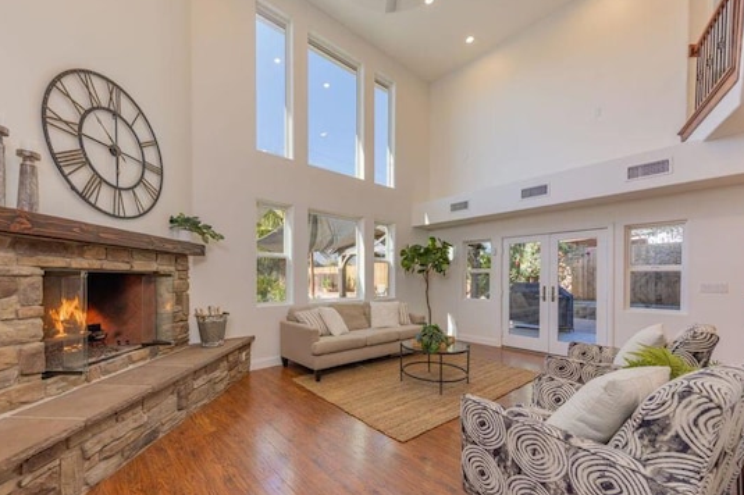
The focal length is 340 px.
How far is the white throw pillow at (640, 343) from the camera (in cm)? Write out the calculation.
Edges: (613, 360), (664, 333)
Actual size ≈ 39.1 cm
Size in the image = sqrt((664 - 613)^2 + (360 - 333)^2) = 58 px
Depth = focal length * actual size / size in the image = 340 * 39.1 / 58 = 229.2 cm
